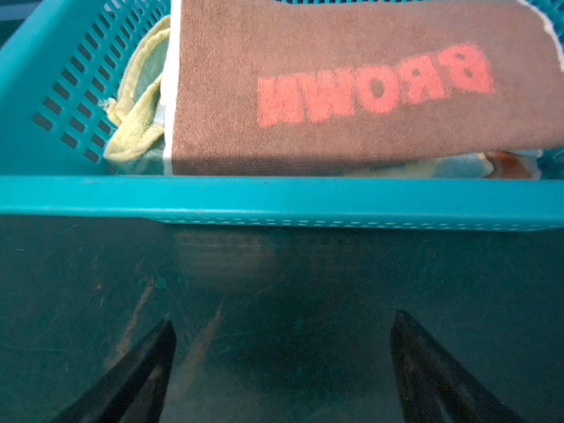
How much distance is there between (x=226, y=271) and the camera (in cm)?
16.7

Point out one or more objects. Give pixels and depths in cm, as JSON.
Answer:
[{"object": "pale yellow towel", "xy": [137, 121], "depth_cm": 13.9}, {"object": "brown towel", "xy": [353, 84], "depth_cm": 15.4}]

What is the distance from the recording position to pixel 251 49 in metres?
0.16

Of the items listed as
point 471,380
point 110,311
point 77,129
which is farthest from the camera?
point 110,311

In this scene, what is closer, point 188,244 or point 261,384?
point 261,384

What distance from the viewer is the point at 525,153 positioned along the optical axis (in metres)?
0.14

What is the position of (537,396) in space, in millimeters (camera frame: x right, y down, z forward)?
(140, 95, 143)

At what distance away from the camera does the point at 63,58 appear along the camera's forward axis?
0.12 meters

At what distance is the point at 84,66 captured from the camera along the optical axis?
0.13m

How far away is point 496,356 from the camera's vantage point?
150 mm

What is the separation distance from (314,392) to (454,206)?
4.84 inches

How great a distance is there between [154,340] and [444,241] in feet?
0.61

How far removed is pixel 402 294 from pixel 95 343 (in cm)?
19.9

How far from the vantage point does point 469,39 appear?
0.16 meters

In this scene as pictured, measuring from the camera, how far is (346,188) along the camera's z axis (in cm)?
7.9

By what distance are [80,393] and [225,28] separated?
0.772 feet

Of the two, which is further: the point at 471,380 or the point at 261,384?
the point at 261,384

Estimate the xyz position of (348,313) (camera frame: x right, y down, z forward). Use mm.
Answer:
(42, 61, 158)
